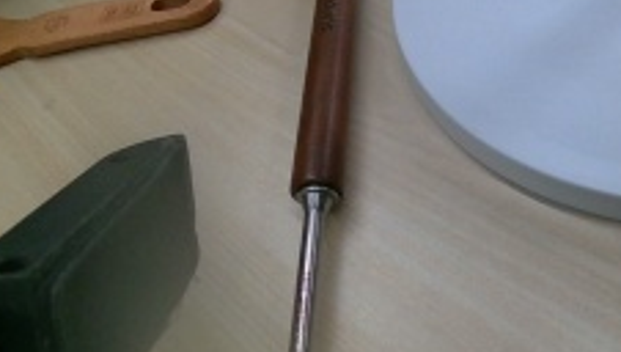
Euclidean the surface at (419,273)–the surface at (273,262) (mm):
48
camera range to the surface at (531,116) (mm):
184
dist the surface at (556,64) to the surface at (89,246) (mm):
168
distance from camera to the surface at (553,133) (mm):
179
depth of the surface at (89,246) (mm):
72
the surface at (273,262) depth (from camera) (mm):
200
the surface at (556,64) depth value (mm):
192
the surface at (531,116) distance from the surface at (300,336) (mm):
97
